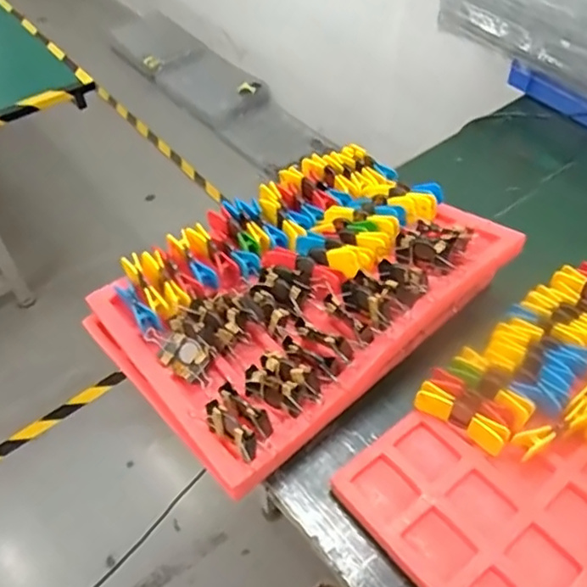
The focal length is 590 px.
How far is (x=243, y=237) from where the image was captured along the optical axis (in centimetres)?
83.2

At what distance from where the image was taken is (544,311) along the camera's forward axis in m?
0.785

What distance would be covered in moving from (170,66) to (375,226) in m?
2.045

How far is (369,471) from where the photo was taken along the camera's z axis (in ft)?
2.235

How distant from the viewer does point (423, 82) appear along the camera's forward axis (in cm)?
215.3

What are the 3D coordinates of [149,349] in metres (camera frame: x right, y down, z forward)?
(-0.180, 0.069, 0.740)

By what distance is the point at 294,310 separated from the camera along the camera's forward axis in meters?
0.756

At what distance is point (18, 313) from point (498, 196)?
1.432 metres

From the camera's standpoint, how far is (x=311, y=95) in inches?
94.18

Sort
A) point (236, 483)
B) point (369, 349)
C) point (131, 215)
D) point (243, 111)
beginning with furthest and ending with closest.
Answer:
point (243, 111) → point (131, 215) → point (369, 349) → point (236, 483)

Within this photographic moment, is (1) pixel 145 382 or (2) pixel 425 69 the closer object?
(1) pixel 145 382

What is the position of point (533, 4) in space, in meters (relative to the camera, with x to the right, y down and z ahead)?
(0.438, -0.527, 1.081)

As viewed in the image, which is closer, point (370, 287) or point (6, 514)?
point (370, 287)

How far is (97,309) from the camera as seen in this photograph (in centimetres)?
80.8

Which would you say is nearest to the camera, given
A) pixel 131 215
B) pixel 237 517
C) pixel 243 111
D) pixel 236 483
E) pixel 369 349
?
pixel 236 483

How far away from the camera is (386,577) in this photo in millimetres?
626

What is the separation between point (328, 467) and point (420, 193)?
0.409m

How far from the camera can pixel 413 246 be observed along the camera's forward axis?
30.48 inches

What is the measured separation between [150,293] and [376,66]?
5.811 ft

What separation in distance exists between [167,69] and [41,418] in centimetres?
162.2

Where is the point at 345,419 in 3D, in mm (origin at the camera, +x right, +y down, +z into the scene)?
(67, 162, 760)

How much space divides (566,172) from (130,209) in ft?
4.886
